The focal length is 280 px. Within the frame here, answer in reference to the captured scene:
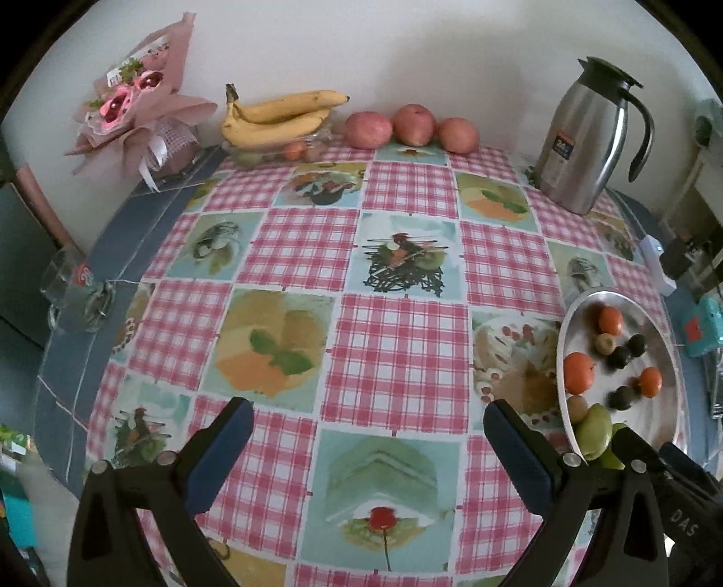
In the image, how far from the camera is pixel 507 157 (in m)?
0.409

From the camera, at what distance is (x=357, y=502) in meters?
0.178

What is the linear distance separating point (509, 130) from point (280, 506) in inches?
25.48

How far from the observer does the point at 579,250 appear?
0.297m

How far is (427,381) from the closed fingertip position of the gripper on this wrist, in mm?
112

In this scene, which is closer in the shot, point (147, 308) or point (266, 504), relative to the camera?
point (266, 504)

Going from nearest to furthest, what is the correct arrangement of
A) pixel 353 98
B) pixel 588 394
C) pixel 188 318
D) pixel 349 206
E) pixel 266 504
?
pixel 266 504 → pixel 588 394 → pixel 188 318 → pixel 349 206 → pixel 353 98

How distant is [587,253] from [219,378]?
0.479 m

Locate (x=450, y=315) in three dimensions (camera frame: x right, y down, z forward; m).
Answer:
(0.080, -0.002, 0.256)

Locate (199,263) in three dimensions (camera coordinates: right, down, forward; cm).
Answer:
(-20.9, -6.9, 29.9)

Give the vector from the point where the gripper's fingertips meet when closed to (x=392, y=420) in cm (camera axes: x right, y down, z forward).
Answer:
(2.1, 4.8, 8.2)

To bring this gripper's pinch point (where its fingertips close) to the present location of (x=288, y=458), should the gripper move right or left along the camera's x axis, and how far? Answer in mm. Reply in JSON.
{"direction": "left", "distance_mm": 62}

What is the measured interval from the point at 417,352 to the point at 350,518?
0.495 ft

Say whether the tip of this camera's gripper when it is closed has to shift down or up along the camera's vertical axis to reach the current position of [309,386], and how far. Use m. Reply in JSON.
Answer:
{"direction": "down", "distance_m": 0.024}

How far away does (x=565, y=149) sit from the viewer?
0.902 ft

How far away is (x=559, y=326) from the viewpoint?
0.808ft

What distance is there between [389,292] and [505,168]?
0.343 metres

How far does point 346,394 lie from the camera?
0.224m

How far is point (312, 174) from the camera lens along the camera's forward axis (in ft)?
1.209

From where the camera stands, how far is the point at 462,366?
233 mm

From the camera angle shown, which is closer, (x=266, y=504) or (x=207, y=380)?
(x=266, y=504)

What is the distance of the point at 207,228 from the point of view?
1.077 ft

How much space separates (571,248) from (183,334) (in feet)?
1.632

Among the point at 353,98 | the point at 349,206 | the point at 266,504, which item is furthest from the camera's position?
the point at 353,98

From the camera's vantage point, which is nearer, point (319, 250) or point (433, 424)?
point (433, 424)

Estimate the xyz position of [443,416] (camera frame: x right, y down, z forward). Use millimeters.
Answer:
(64, 81, 213)

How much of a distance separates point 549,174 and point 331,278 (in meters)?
0.383
